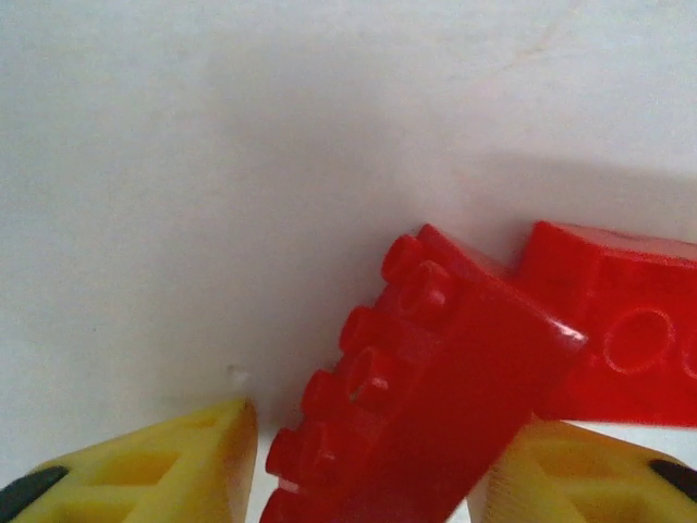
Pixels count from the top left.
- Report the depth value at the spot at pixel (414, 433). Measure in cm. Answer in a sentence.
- Seen from the camera, the spot at pixel (414, 433) lies at a depth of 6.2 centimetres.
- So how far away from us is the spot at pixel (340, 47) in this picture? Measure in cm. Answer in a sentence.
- The z-distance from the camera to the spot at pixel (340, 47) is 7.3 centimetres.
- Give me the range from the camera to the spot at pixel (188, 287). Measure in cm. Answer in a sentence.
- The spot at pixel (188, 287) has a depth from the camera of 8.3 centimetres.
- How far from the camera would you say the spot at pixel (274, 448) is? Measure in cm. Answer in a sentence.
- Measured from the camera, the spot at pixel (274, 448) is 8.6 centimetres away.
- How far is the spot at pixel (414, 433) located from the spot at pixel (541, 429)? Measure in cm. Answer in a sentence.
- The straight-line distance between the spot at pixel (414, 433) and the spot at pixel (541, 429) is 2.7 centimetres.
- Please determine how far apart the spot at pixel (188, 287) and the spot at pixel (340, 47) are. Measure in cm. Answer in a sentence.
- The distance from the spot at pixel (188, 287) to the spot at pixel (340, 47) is 5.2 centimetres.
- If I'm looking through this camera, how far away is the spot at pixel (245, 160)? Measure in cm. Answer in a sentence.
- The range from the camera to the spot at pixel (245, 160) is 7.7 centimetres.
